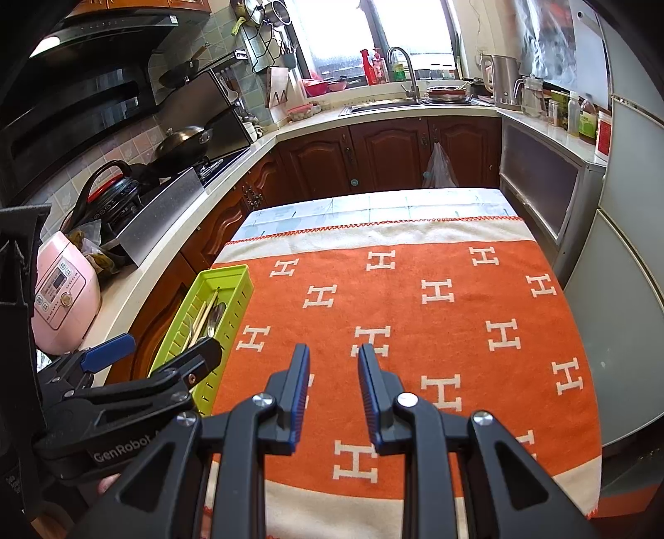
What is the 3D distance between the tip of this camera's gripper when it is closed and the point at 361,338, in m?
0.195

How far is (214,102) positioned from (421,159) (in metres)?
0.986

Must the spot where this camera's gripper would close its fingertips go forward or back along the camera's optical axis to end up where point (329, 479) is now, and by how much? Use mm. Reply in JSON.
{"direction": "forward", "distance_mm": 75}

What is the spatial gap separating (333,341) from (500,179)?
1.207 meters

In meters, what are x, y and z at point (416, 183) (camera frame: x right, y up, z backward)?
(0.415, 0.507, -1.138)

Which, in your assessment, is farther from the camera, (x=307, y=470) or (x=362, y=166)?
(x=362, y=166)

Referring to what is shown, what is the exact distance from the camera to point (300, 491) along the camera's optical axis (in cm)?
19.8

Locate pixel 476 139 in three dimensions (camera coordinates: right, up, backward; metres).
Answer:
(0.669, 0.683, -0.903)

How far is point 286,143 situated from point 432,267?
1.021 m

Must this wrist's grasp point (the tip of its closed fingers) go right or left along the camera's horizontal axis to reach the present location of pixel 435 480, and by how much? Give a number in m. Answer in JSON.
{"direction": "right", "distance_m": 0.024}

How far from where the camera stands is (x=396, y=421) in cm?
7.3

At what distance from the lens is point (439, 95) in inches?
36.95

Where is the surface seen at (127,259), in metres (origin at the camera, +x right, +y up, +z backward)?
(-0.502, 0.065, -0.466)

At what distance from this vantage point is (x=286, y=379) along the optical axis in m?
0.091

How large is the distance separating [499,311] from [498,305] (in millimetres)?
11

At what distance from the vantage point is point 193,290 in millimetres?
416

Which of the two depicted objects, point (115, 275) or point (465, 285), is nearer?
point (465, 285)

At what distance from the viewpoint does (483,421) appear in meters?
0.065

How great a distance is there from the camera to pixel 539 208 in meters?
0.677

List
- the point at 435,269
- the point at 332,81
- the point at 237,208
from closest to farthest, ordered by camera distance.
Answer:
the point at 435,269 < the point at 237,208 < the point at 332,81

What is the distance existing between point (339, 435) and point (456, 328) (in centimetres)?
19.1

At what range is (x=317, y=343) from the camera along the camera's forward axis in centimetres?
32.9

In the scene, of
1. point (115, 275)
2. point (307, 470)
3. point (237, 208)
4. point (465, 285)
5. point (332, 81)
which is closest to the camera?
point (307, 470)

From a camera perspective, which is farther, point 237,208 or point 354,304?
point 237,208

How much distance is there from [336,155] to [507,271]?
1000mm

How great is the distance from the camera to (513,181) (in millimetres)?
845

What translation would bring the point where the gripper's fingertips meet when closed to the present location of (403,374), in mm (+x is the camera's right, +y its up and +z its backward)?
(79, -65, -141)
